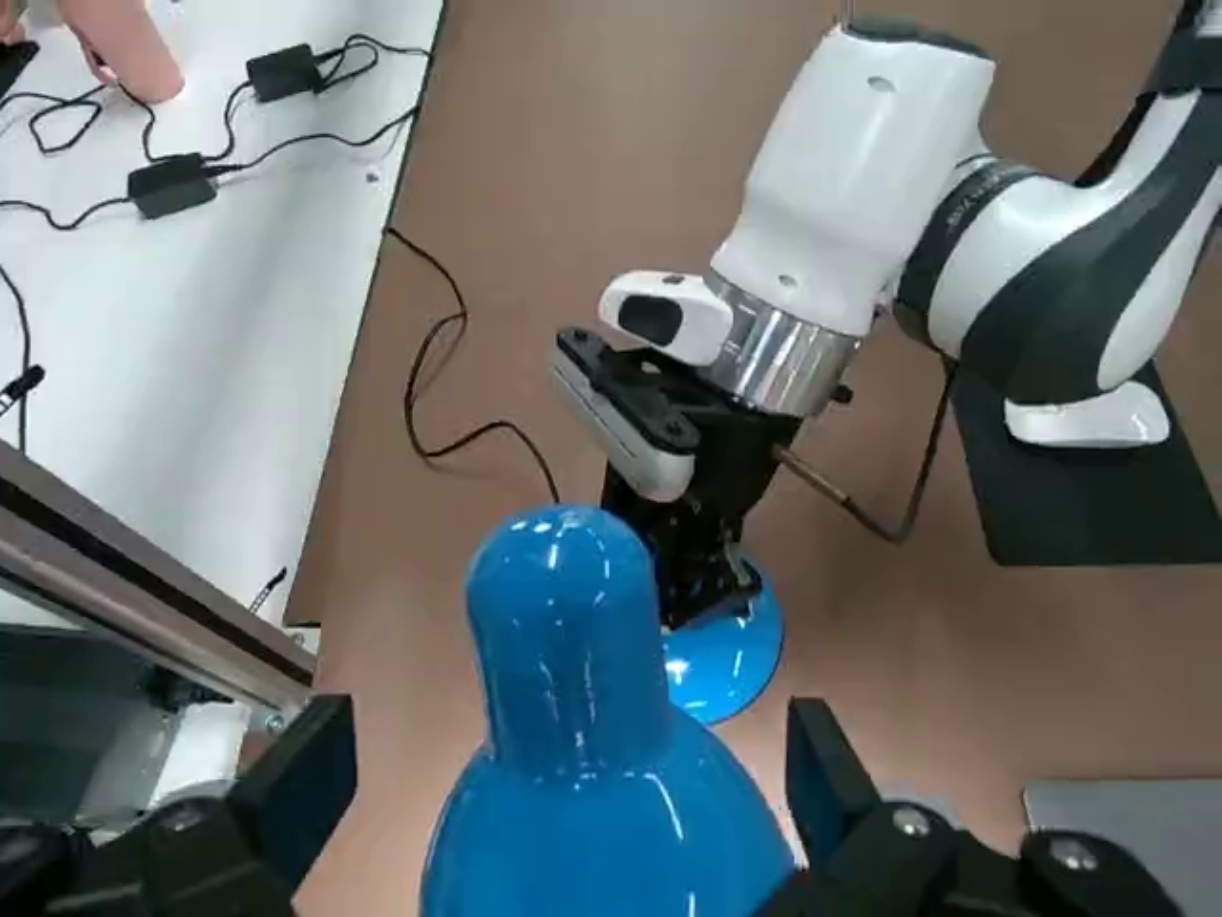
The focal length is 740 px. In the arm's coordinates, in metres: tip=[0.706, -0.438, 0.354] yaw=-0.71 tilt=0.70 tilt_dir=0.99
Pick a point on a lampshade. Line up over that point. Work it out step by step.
Lampshade: pixel (600, 803)
Spot straight below the gripper: (586, 725)
Error right in the image ≈ 0.001 m
Error up in the image ≈ -0.015 m
Image right, in the arm's axes = (cos(yaw), sin(yaw)) = (cos(-0.71), sin(-0.71)) = (0.758, -0.652)
Image up, in the arm's axes = (-sin(yaw), cos(yaw)) = (0.652, 0.758)
Move = error right · image right + error up · image up = 0.001 · (0.758, -0.652) + (-0.015) · (0.652, 0.758) = (-0.009, -0.012) m
Target = tip + move = (0.706, -0.438) + (-0.009, -0.012) = (0.697, -0.450) m
Distance to move = √((-0.009)² + (-0.012)²) = 0.015 m
Lined up already (within 0.02 m)? 0.015 < 0.02, so yes
